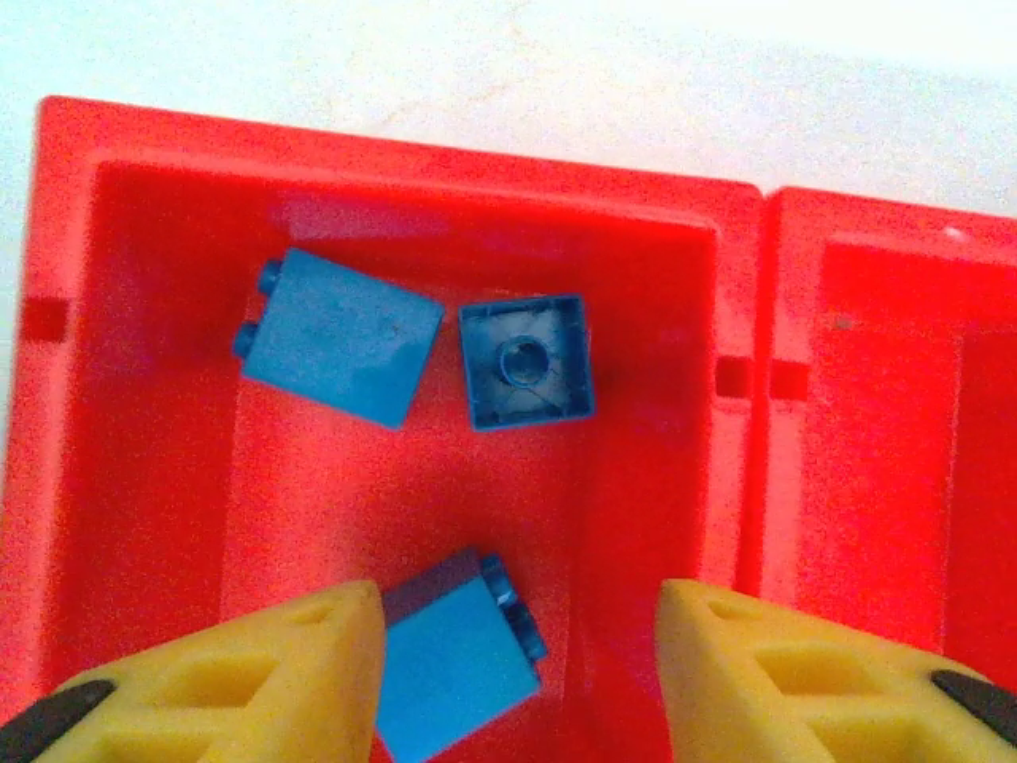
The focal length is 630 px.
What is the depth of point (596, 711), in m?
0.154
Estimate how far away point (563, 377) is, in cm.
15.8
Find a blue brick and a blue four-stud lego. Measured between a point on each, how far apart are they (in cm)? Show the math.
Blue brick: pixel (344, 340), depth ≈ 14.0 cm
Blue four-stud lego: pixel (464, 644), depth ≈ 14.5 cm
Offset in the image plane ≈ 7.5 cm
Depth offset = 14.5 − 14.0 = 0.5 cm
Total distance = √(offset in the image plane² + depth offset²) = √(7.5² + 0.5²) = 7.5 cm
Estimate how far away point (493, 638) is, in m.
0.146
